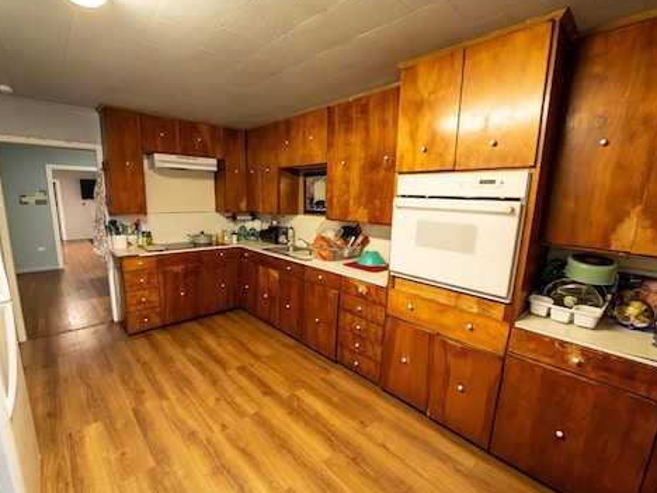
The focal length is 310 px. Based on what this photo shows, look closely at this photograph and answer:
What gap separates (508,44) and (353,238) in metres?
1.88

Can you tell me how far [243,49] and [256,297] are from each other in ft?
8.10

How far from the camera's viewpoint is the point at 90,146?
3.11 meters

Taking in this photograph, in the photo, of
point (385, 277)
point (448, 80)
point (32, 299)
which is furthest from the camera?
point (32, 299)

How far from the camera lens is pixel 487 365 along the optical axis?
1.85 metres

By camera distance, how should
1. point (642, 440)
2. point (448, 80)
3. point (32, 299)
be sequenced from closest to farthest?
point (642, 440), point (448, 80), point (32, 299)

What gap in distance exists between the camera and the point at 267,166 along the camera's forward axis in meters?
3.68

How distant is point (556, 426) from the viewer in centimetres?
166

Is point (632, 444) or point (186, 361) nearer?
point (632, 444)

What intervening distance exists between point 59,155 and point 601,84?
738cm

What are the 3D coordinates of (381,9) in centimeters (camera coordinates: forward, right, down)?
(160, 23, -114)

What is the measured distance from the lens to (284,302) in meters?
3.19

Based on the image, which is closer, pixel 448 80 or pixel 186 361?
pixel 448 80

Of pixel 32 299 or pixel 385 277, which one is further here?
pixel 32 299

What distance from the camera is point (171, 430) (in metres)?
1.83

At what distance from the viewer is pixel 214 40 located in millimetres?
1796

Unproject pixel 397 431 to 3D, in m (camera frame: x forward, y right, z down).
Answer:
(2.02, 0.43, 1.20)

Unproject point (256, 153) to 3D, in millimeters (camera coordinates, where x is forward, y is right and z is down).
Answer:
(3820, -932, -1136)

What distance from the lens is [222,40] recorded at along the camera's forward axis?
5.91 feet

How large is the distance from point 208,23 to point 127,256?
2.24 metres

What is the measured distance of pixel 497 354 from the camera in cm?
182

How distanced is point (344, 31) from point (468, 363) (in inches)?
79.5

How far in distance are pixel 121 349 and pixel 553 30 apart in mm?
3771
